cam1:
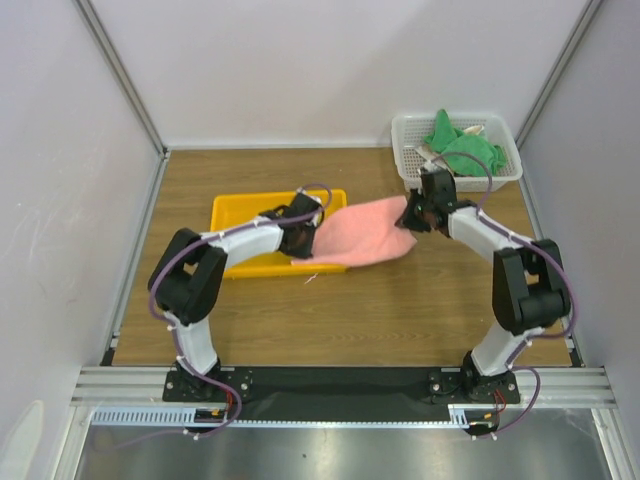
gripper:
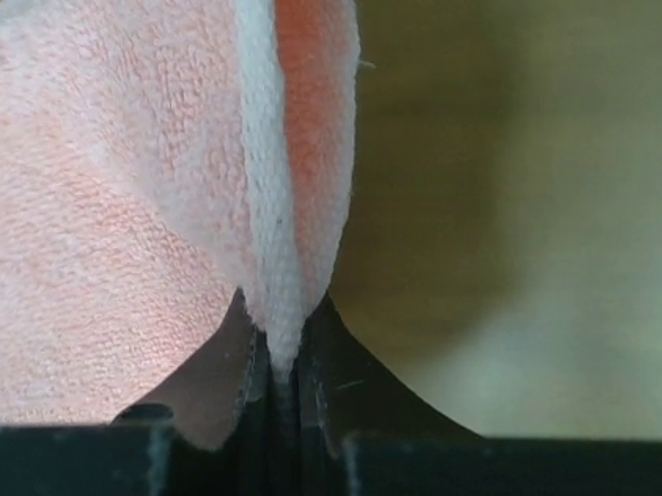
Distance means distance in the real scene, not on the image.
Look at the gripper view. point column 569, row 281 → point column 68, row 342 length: 0.16 meters.
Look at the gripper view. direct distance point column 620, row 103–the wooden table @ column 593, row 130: 0.01 meters.
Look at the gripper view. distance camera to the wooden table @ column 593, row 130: 0.18 meters.
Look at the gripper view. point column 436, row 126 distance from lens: 0.20 meters.
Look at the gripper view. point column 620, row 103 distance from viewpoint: 0.18 meters.
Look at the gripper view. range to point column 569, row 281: 0.20 meters.
